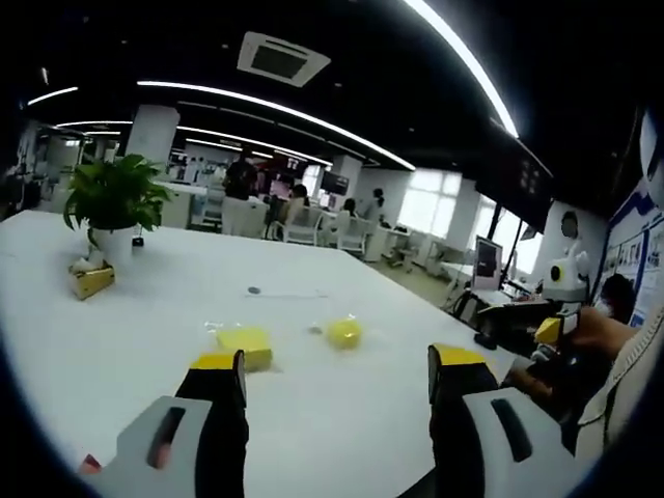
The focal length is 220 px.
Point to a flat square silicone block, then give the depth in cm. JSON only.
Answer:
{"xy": [246, 343], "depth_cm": 33.1}

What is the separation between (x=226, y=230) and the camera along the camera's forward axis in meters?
2.700

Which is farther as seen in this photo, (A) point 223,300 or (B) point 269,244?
(B) point 269,244

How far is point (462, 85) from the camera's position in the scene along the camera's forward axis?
5.753ft

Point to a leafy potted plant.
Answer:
[112, 201]

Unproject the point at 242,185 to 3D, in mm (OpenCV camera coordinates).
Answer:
(-1195, -822, 2550)

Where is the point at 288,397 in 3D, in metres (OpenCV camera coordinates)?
(-0.074, 0.234, 0.285)

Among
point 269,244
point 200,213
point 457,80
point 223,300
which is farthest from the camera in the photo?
point 200,213

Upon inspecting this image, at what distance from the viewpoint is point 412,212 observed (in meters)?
5.538

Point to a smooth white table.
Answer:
[125,311]

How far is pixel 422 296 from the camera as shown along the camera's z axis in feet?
10.921

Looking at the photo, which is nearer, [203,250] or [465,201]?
[203,250]

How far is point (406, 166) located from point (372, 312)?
18.579 feet

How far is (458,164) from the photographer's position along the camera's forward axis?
4232 millimetres

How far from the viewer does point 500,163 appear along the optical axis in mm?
681

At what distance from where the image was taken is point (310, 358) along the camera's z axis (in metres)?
0.398

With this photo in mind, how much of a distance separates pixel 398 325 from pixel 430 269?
466.1 centimetres

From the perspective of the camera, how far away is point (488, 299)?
75.4 centimetres

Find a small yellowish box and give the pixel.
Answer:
[92, 279]

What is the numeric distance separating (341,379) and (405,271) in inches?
174.91

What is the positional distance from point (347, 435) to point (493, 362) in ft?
1.719
